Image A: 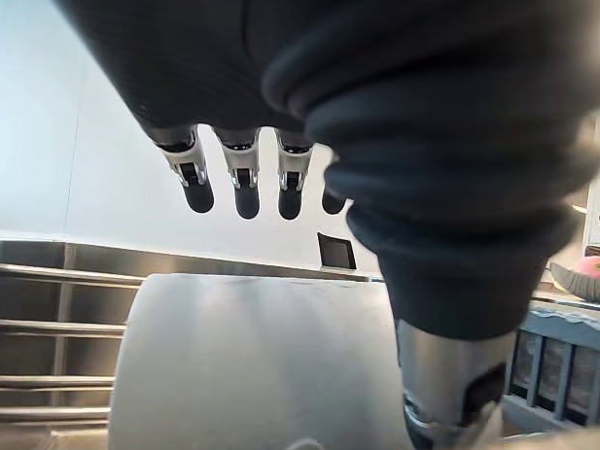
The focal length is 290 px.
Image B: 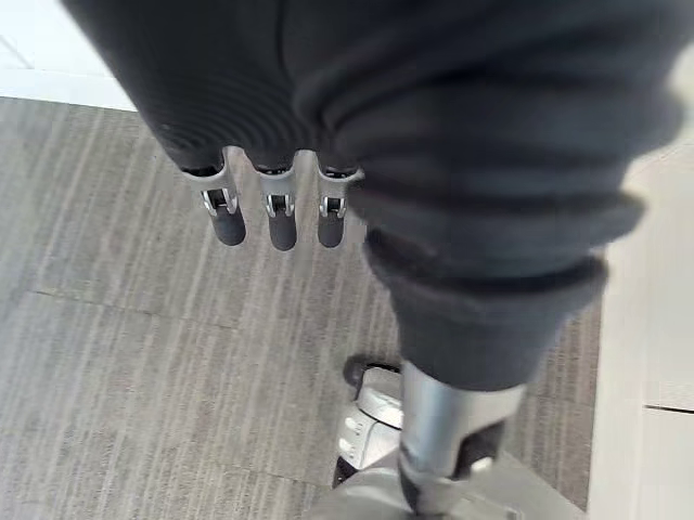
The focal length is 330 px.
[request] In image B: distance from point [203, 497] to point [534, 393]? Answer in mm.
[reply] 542
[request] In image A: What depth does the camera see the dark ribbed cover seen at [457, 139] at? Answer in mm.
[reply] 43
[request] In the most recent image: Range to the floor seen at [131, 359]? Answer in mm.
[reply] 517
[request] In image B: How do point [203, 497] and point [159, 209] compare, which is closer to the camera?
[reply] point [203, 497]
